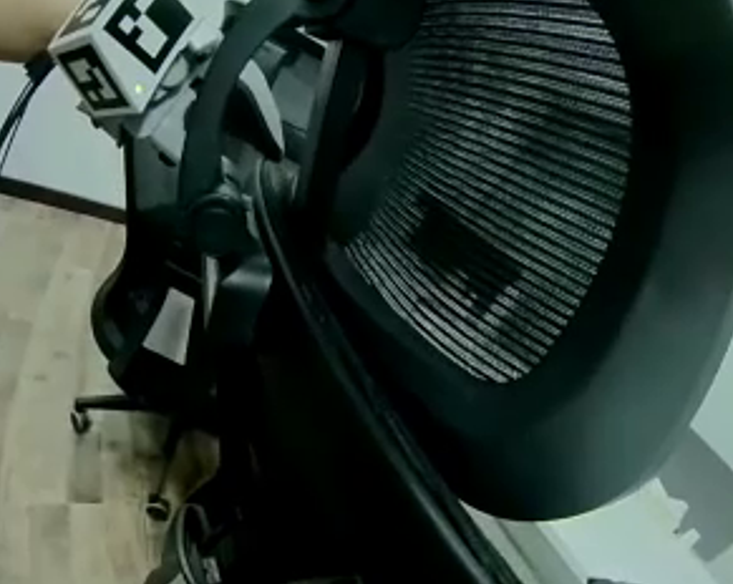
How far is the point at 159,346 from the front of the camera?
2.718 ft

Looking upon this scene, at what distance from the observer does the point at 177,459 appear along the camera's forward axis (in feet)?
3.646

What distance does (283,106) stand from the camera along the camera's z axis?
0.643 meters

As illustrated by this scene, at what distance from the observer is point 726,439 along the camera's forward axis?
32.36 inches

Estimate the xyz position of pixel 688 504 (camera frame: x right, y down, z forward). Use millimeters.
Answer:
(852, 536, 664)

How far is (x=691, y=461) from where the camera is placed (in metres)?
0.708

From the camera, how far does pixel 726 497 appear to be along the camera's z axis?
0.598 m

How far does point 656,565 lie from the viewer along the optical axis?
0.514 meters

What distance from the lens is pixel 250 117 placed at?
14.20 inches

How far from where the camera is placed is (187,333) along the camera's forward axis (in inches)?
32.47

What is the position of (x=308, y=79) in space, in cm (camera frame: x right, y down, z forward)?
(-10.3, -34.2, 63.0)

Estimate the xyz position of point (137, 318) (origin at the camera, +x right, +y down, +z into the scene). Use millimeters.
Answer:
(-489, 34, 812)
